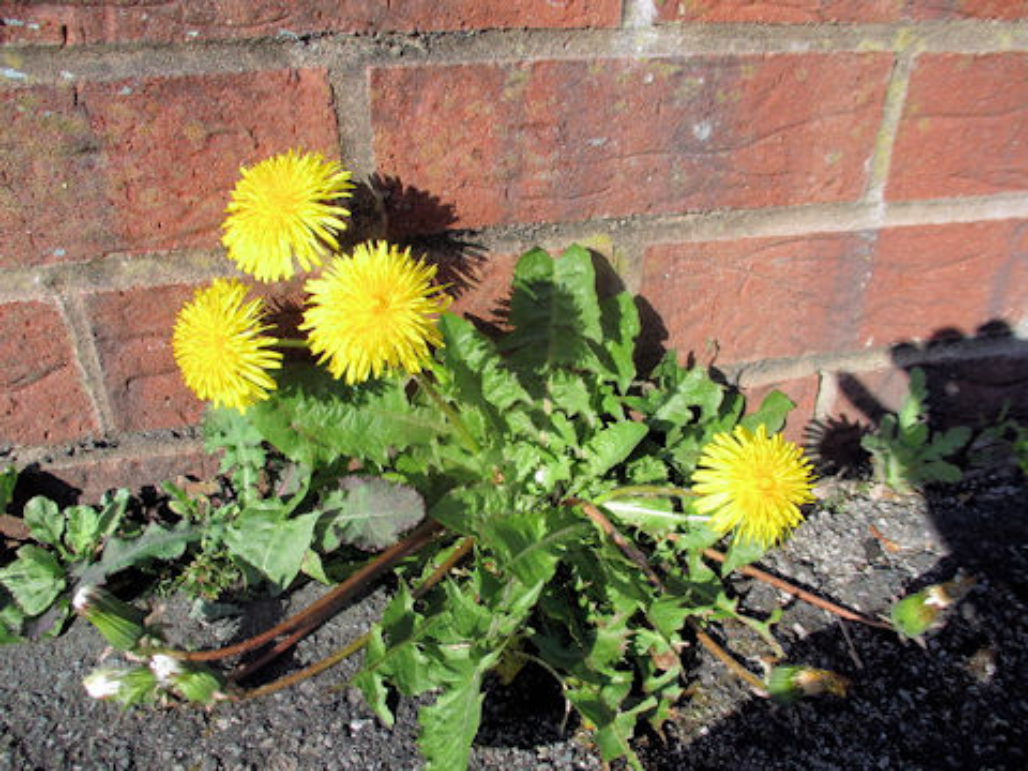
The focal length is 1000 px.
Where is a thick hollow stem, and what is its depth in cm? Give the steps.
Location: (328, 598)
Edges: (187, 660), (442, 527)
Size in the image = sqrt((442 - 187)^2 + (660 - 527)^2) = 288 px
True size: about 11.0 cm
Distance from the camera = focal length * true size / size in the image = 1000 * 11.0 / 288 = 38.2 cm
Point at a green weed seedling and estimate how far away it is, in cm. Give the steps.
Location: (913, 444)
Edges: (911, 491), (919, 369)
Size in the image = sqrt((919 - 911)^2 + (491 - 369)^2) = 122 px
True size: about 5.7 cm
Distance from the camera = focal length * true size / size in the image = 1000 * 5.7 / 122 = 46.7 cm
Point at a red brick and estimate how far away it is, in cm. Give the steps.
Location: (628, 135)
Edges: (375, 140), (877, 123)
Size in the image = sqrt((877 - 375)^2 + (140 - 123)^2) = 502 px
True size: about 19.8 cm
Distance from the camera = focal length * true size / size in the image = 1000 * 19.8 / 502 = 39.4 cm
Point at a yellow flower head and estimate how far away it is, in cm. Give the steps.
Location: (373, 313)
Edges: (313, 352), (433, 268)
Size in the image = sqrt((433 - 313)^2 + (352 - 268)^2) = 146 px
True size: about 5.1 cm
Distance from the camera = focal length * true size / size in the image = 1000 * 5.1 / 146 = 34.9 cm
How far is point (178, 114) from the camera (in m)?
0.361
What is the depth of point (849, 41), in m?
0.399
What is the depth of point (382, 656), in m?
0.359
